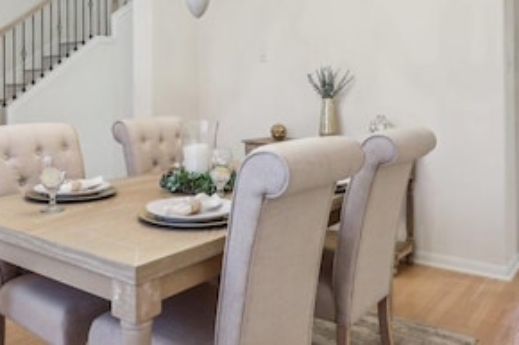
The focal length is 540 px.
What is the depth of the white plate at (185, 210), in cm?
177.6
